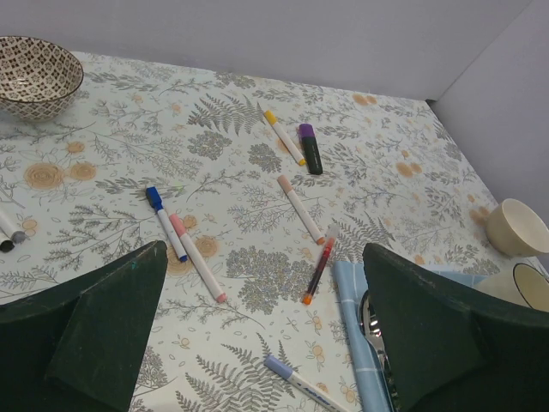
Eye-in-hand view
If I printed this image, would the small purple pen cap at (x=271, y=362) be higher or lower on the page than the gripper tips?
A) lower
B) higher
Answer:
A) lower
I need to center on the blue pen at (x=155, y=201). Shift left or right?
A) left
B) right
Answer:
A) left
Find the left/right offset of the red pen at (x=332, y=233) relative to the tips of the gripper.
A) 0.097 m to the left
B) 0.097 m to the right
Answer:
B) 0.097 m to the right
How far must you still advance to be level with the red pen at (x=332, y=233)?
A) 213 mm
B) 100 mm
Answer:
A) 213 mm
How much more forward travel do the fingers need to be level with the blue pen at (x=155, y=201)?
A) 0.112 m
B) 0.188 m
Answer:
B) 0.188 m
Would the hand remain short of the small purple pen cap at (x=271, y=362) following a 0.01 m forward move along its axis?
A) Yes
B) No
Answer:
A) Yes
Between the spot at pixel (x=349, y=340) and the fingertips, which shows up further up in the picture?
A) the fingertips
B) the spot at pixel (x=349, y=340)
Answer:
A) the fingertips
